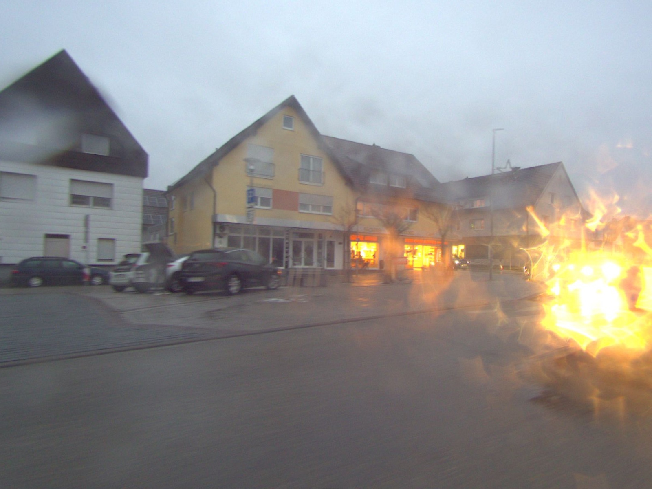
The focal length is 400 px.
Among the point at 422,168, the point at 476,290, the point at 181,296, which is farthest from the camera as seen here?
the point at 422,168

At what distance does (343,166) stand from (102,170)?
1642 centimetres

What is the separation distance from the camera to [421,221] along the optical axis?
36819mm

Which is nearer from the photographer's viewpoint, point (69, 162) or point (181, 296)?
point (181, 296)

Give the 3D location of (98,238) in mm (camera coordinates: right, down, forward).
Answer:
(-13671, -312, 24342)

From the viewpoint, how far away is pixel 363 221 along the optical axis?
33173 millimetres

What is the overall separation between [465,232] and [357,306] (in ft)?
154

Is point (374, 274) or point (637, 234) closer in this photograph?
point (374, 274)

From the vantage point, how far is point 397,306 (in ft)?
31.7

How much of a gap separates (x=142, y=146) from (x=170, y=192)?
36.8 ft

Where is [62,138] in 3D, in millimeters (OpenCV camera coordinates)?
(-15028, -5805, 23237)

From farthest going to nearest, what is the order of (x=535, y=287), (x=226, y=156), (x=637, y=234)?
(x=637, y=234), (x=226, y=156), (x=535, y=287)

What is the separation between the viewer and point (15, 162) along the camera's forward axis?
22001 millimetres

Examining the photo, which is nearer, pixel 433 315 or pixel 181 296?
pixel 433 315

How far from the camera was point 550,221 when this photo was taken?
46833 millimetres

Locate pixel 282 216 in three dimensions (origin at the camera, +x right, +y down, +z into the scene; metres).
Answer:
(-3.17, -1.98, 29.27)

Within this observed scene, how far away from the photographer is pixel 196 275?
11803 mm

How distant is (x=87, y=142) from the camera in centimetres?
2426

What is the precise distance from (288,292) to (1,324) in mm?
6614

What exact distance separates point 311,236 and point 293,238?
154 centimetres

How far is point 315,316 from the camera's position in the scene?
8.22 metres

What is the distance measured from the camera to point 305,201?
101 feet

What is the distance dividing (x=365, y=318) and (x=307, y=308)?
4.88ft
